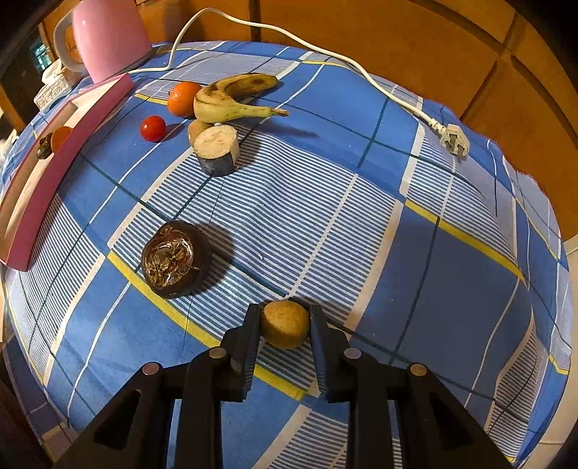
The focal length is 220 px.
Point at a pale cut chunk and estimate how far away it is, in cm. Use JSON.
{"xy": [216, 149], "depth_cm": 13.8}
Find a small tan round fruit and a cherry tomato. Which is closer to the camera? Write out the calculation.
Small tan round fruit: at (285, 324), depth ≈ 10.7 cm
Cherry tomato: at (152, 128), depth ≈ 15.3 cm
Comparison: 10.7 < 15.3
Closer to the camera: small tan round fruit
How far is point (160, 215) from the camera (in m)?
0.142
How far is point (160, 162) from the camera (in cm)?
15.9
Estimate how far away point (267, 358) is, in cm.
11.4
